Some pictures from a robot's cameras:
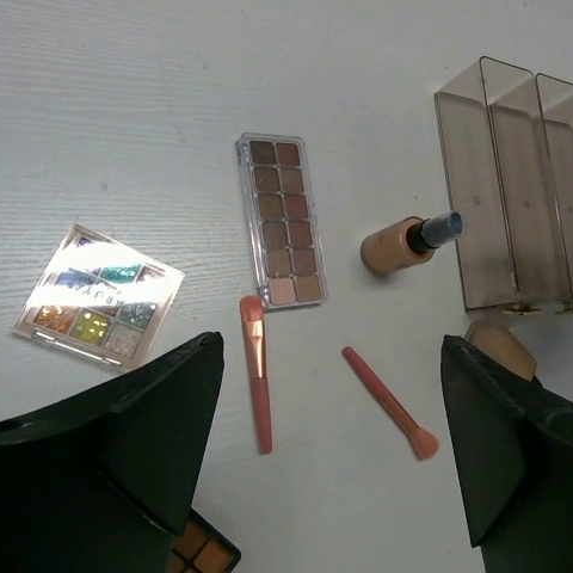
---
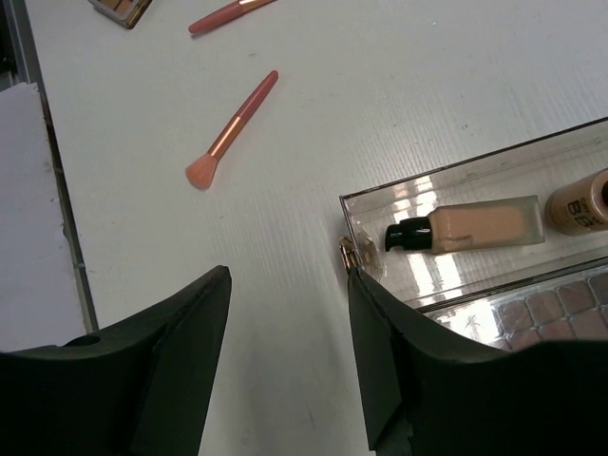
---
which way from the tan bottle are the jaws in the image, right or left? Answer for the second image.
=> Left
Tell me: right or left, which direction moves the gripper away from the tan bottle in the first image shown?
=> Left
